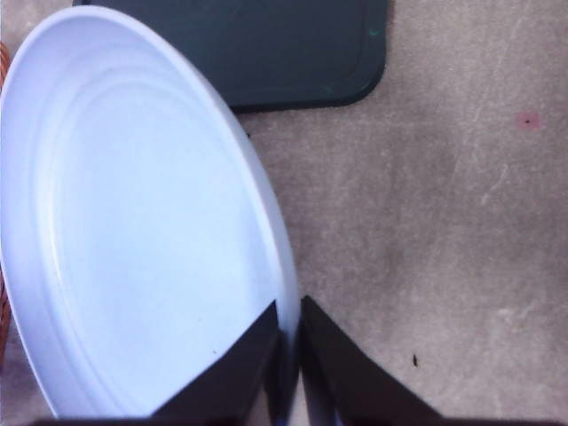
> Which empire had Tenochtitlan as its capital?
The Aztec Empire
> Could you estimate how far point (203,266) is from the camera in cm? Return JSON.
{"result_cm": 15.1}
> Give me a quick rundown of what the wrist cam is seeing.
A large pale blue oval plate or dish fills the left side, over a worn grey-brown surface. A dark flat object with rounded corners sits at the top, and blurry dark gripper fingers show at the bottom edge. There's also a small pinkish-red mark on the surface at the right.
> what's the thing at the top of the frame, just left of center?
a dark, flat object with rounded corners
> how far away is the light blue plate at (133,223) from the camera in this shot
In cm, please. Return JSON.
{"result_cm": 17.6}
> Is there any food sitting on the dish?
No, the dish is empty.
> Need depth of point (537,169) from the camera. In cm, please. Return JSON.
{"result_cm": 19.7}
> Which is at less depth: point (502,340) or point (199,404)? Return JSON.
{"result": "point (199,404)"}
